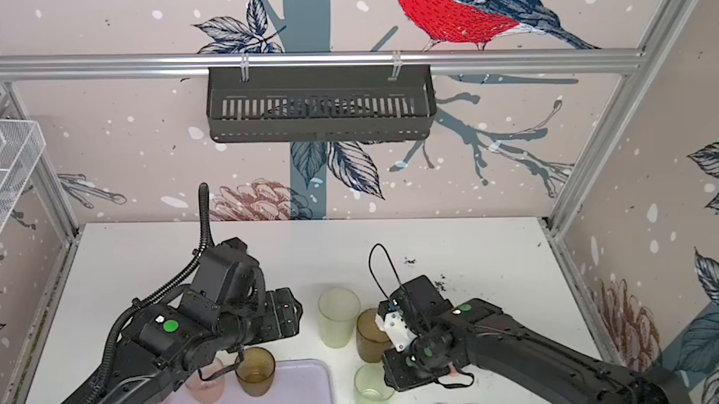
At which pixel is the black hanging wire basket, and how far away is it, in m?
(397, 104), 0.952 m
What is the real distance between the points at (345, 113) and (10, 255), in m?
0.743
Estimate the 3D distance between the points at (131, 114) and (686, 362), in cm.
111.2
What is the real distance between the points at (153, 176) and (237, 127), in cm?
32.5
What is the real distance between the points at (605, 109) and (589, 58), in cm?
13.4
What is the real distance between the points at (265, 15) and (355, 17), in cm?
16.0
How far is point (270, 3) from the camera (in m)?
0.892
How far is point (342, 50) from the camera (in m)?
0.954
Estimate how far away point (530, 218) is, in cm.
123.7
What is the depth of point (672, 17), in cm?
86.3
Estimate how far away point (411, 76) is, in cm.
93.3
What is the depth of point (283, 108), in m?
1.072
